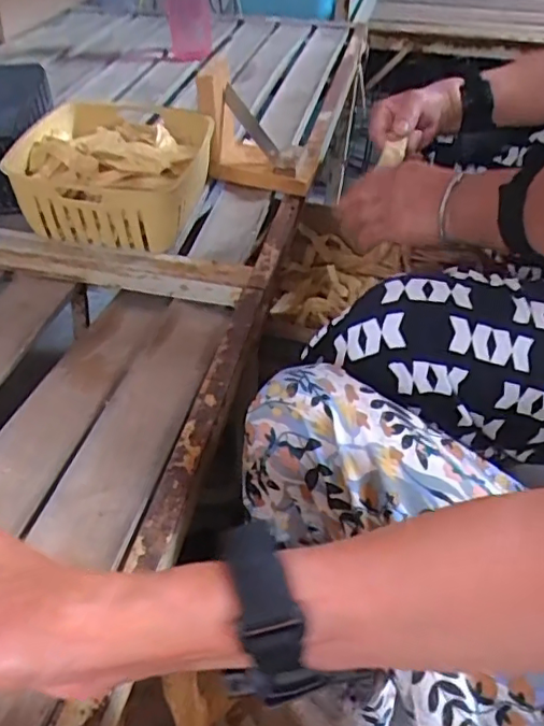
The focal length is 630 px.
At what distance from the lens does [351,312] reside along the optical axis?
18.66 inches

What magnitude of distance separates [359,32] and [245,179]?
55.2 cm

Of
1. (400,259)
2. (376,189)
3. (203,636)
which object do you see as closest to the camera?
(203,636)

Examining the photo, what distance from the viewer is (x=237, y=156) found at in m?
0.735

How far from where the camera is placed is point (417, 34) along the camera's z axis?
52.34 inches

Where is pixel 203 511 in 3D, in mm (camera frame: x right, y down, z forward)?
(-91, 197, 834)

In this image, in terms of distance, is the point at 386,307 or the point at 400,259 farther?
the point at 400,259

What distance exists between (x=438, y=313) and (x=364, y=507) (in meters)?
0.157

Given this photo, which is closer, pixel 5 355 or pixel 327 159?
pixel 5 355

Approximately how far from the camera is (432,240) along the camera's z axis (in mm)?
598

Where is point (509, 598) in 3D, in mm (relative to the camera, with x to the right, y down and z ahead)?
(90, 90, 241)

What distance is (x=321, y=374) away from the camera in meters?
0.416

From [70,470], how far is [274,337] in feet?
1.112

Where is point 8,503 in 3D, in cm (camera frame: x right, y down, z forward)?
(-17.1, 9.1, 40.6)

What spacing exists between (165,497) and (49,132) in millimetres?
449

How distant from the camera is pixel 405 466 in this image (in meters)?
0.372

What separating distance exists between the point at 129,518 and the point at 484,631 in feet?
0.763

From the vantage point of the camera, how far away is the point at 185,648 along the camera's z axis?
0.771ft

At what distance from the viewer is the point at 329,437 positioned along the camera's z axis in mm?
383

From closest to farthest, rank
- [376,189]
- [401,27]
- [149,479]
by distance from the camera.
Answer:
[149,479], [376,189], [401,27]

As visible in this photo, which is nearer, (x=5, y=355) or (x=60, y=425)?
(x=60, y=425)

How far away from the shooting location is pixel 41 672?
223 mm

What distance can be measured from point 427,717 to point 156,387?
0.291 meters
